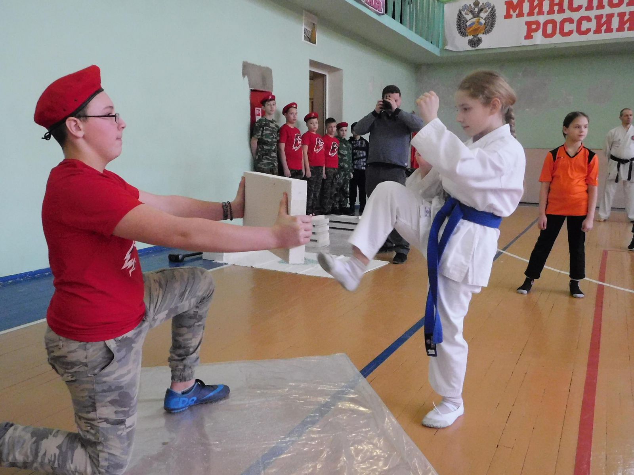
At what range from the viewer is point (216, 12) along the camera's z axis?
545cm

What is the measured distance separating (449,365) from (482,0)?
9.82 m

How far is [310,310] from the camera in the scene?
320 cm

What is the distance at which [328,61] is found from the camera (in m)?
7.90

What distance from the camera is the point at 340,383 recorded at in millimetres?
2172

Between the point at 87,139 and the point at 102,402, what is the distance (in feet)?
2.44

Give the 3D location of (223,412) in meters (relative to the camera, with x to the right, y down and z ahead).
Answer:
(-0.37, 0.70, 1.95)

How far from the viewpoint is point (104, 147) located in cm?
141

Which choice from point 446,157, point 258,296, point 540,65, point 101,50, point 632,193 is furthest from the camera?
point 540,65

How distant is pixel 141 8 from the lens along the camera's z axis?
4.55 metres

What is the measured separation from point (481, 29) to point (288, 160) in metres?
5.97

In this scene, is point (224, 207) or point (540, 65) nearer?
point (224, 207)

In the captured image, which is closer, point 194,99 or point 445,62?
point 194,99

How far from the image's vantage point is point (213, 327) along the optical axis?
9.41ft

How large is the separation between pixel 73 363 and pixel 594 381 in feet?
7.22

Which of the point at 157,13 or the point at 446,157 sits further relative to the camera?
the point at 157,13

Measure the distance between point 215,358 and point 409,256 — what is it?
2933 mm

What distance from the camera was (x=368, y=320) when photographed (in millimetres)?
3023

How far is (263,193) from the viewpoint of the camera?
1.80 metres

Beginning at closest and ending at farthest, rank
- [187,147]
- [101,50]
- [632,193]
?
[101,50] → [187,147] → [632,193]

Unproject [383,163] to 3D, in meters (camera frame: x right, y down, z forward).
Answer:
(0.63, -0.70, 4.62)

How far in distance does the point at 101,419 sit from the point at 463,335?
2039 millimetres

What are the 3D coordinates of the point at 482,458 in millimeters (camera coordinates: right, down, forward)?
(573, 767, 1691)
